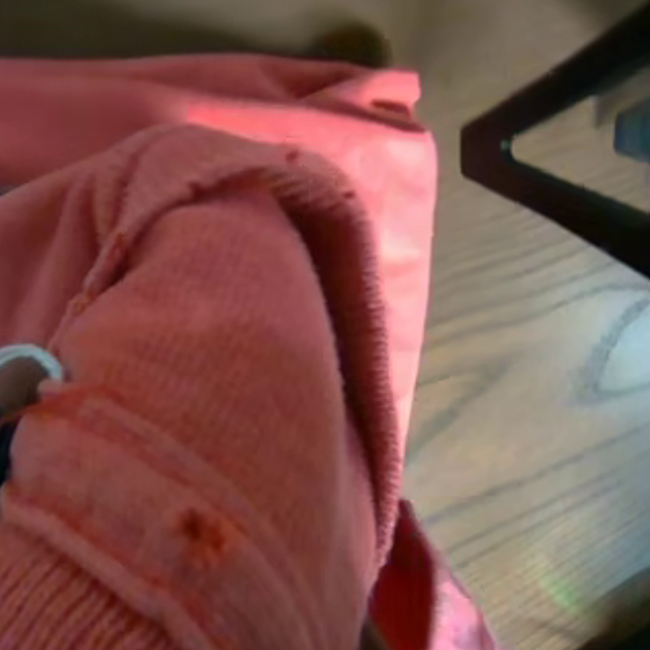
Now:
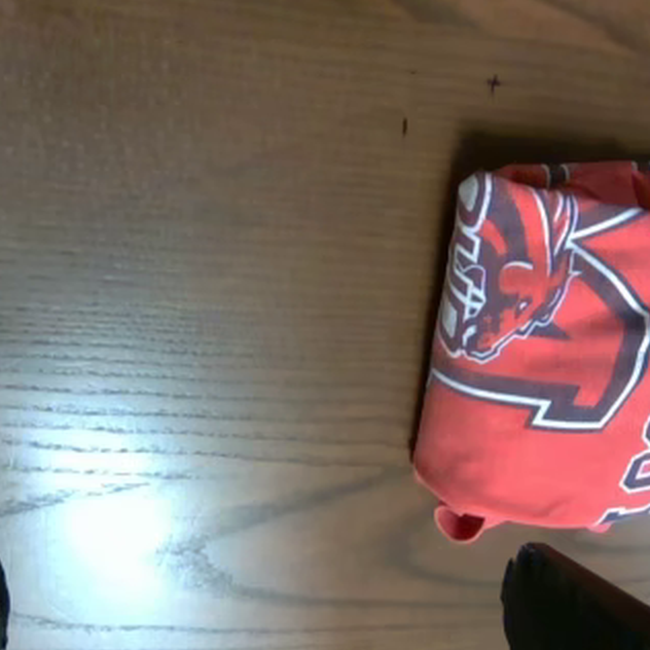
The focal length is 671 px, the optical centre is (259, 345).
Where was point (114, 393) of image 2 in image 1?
out of view
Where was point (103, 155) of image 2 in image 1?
out of view
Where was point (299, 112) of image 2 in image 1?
out of view
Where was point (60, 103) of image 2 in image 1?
out of view
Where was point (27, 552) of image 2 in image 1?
out of view
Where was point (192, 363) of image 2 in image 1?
out of view
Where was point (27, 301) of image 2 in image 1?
out of view
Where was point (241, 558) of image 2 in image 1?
out of view
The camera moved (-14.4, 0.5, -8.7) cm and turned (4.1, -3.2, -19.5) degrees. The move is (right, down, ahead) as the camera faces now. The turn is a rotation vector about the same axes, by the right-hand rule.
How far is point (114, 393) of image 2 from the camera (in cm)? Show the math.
Match in image 1: out of view, so can't triangulate
Depth ~ 25.1 cm
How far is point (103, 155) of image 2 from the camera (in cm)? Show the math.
Match in image 1: out of view, so can't triangulate
Depth ~ 22.1 cm
